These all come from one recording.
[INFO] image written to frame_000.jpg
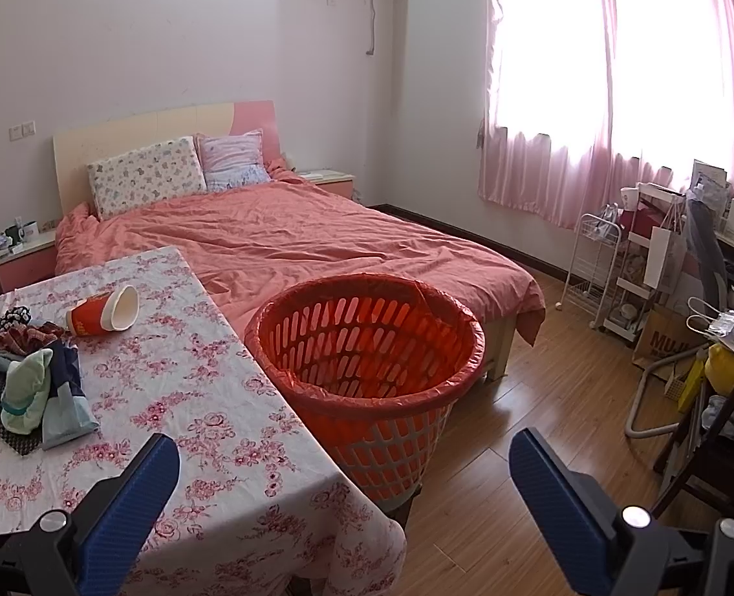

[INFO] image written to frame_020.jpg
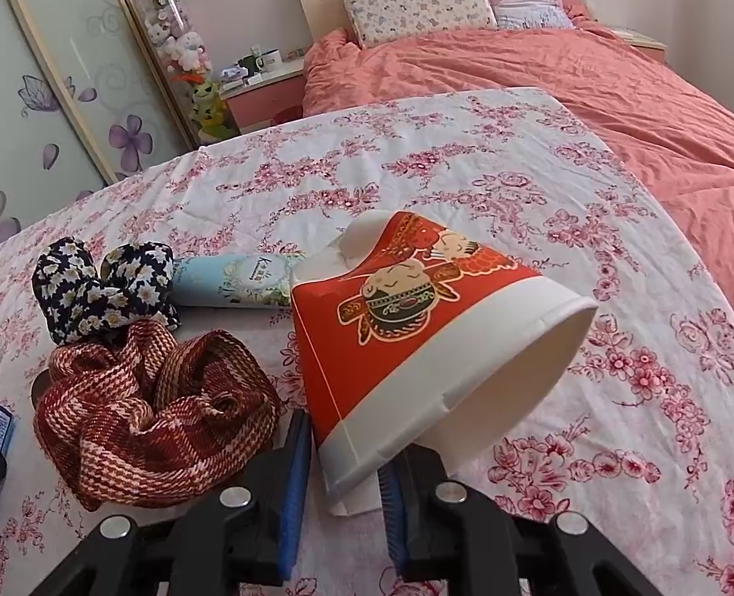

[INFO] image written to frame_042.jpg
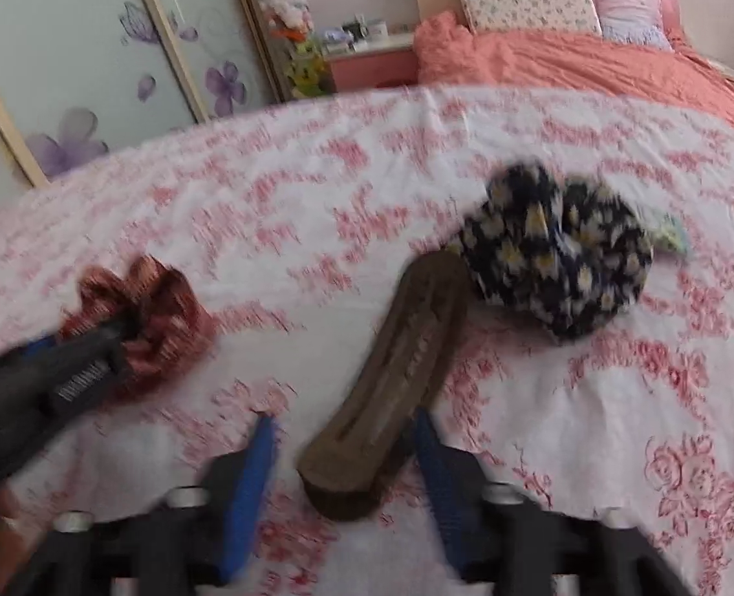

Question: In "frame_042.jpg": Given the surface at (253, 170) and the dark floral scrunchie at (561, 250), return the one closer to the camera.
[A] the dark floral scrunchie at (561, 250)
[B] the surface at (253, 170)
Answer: [A]

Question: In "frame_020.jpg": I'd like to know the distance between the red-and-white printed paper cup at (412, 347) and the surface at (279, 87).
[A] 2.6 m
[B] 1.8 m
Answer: [B]

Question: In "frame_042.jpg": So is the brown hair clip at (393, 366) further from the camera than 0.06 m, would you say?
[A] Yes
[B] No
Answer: [A]

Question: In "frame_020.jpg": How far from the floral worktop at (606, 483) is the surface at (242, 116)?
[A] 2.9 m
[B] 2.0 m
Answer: [B]

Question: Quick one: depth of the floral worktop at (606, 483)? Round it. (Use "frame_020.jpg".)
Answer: 0.1 m.

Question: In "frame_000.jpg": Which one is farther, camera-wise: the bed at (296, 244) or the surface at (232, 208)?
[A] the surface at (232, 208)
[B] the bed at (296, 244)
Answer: [A]

